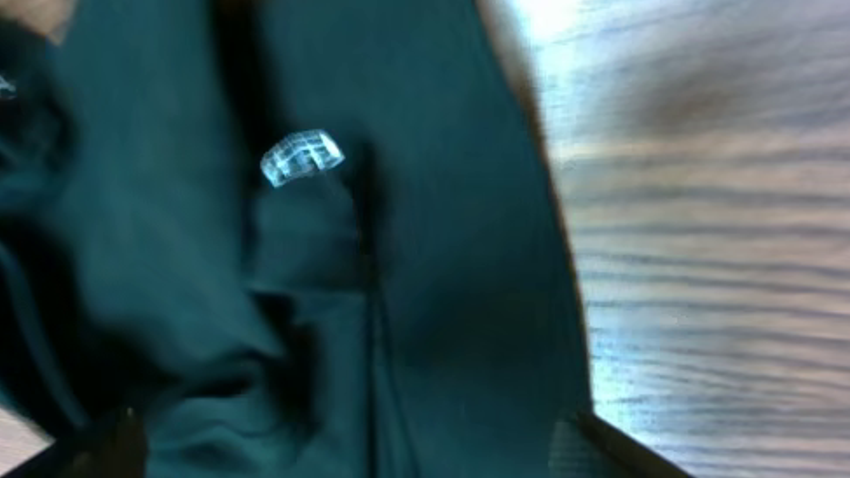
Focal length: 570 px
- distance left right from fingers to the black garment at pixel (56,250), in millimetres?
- Left by 89 mm.
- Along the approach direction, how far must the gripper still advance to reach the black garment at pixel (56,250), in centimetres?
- Roughly 8 cm.
